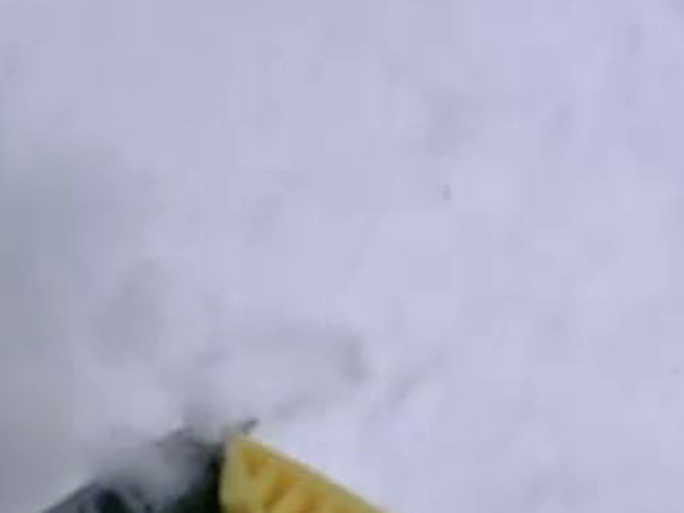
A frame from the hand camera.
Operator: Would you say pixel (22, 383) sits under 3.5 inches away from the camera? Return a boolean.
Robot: False
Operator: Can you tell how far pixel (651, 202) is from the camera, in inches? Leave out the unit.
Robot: 6.9
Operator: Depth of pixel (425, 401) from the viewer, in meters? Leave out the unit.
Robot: 0.166
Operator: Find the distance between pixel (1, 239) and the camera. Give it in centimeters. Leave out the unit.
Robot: 16.0
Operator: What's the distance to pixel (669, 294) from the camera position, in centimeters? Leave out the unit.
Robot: 17.3
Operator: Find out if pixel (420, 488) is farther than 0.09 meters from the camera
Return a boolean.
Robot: True
